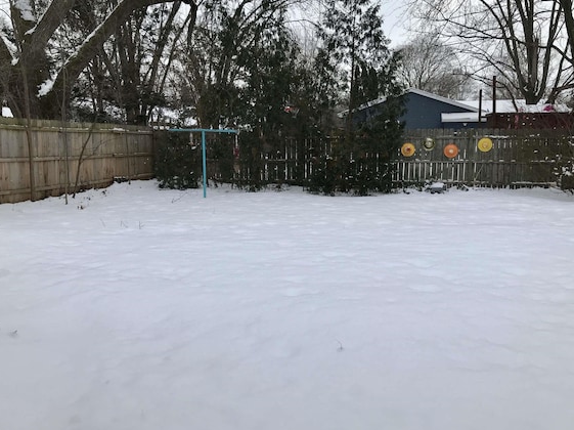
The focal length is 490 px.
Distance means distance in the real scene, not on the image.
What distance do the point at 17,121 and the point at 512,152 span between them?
1141 cm

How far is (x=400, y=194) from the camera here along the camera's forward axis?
38.7 feet

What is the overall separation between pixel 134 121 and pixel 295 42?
6.66 metres

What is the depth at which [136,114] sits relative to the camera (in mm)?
16022

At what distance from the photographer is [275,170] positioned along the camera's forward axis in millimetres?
12503

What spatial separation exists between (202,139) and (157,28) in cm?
691

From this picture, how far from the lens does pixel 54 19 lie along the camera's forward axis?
11.4 meters

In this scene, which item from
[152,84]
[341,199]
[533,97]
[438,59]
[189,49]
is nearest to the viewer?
[341,199]

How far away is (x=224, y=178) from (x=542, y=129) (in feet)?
26.5

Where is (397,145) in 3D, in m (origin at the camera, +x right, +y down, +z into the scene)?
(2.64, -1.65, 11.59)

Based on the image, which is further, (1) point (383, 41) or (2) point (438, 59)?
(2) point (438, 59)

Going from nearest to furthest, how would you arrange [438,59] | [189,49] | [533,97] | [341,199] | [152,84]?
1. [341,199]
2. [189,49]
3. [152,84]
4. [533,97]
5. [438,59]

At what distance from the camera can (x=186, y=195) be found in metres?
11.4

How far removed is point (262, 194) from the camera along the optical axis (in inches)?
458

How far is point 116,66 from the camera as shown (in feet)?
49.7

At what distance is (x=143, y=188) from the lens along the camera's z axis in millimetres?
12235

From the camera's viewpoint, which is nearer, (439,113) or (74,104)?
(74,104)

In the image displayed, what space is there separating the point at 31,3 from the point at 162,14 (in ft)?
18.8

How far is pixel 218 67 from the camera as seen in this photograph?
12.8 meters

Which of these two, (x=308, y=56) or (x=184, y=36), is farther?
(x=184, y=36)

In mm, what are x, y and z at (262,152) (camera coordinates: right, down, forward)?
(-623, -1596, 12291)

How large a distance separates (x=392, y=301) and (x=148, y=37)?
15357 millimetres

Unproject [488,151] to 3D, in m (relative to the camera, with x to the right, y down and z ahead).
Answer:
(5.24, -1.66, 12.60)
